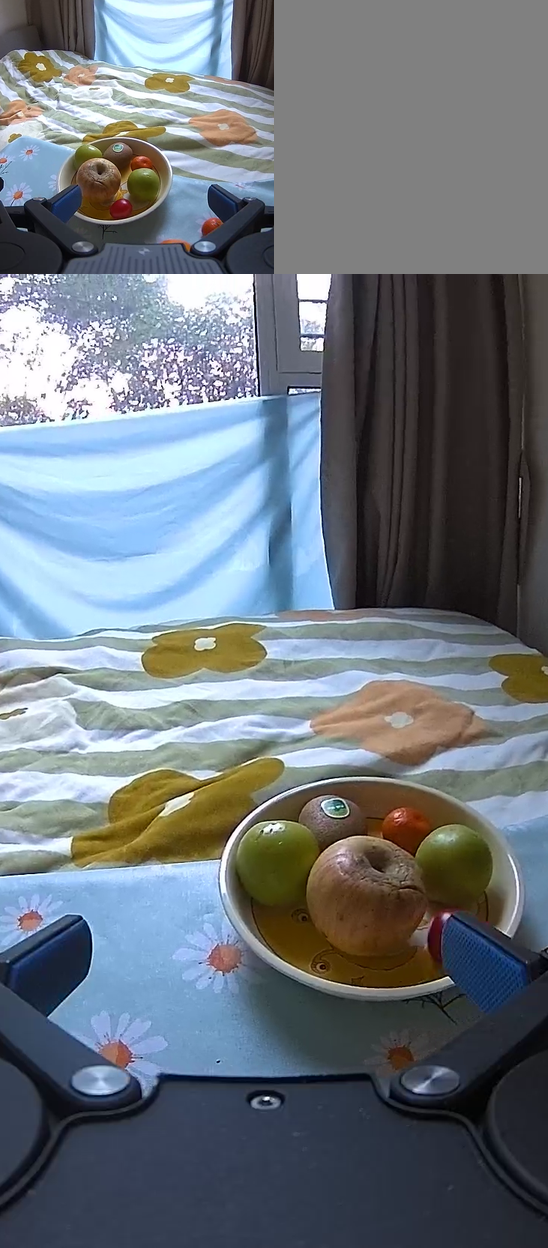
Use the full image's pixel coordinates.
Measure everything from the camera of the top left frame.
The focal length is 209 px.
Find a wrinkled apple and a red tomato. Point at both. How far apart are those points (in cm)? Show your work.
Wrinkled apple: pixel (98, 180), depth ≈ 29.9 cm
Red tomato: pixel (120, 208), depth ≈ 29.7 cm
Gap across the image ≈ 5.4 cm
Depth gap = 29.9 − 29.7 = 0.2 cm
Straight-line distance = √(gap across the image² + depth gap²) = √(5.4² + 0.2²) = 5.4 cm
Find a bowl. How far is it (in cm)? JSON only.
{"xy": [166, 186], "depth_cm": 32.7}
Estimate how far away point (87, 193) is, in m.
0.298
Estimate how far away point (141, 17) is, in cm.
142.5
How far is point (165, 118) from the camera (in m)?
0.883
